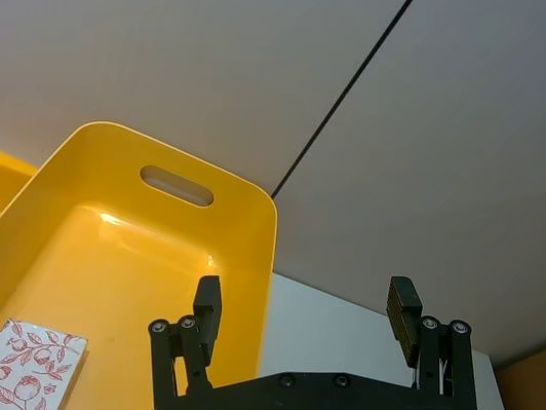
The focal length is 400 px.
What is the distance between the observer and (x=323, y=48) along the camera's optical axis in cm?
31.3

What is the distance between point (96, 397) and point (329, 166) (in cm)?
29.4

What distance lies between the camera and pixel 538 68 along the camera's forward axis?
0.30 m

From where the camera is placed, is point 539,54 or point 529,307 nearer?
point 539,54

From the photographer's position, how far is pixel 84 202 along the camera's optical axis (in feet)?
1.44

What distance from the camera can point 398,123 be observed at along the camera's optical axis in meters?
0.35

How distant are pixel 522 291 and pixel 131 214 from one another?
471 mm

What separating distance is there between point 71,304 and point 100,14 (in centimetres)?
25.6

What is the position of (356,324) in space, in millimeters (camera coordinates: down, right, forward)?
(154, 108, 517)

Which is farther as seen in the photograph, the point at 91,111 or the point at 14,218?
the point at 91,111

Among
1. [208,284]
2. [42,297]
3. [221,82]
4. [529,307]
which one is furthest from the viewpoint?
[529,307]

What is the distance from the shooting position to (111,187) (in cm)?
43.2

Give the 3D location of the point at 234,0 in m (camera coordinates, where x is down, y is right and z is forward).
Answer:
(-0.151, -0.028, 0.298)

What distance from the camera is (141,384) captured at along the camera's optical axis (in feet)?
1.21

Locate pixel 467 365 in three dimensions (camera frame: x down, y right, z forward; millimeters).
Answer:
(55, 66, 135)

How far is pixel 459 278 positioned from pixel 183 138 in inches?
14.09

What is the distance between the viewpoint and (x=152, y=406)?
1.187 ft

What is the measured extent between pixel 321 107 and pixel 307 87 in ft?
0.07

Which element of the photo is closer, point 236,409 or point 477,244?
point 236,409

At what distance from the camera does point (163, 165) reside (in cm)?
41.1

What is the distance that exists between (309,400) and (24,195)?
279 mm

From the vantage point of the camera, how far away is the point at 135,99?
0.37m

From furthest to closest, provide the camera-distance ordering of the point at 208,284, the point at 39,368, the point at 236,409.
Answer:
the point at 39,368 → the point at 208,284 → the point at 236,409
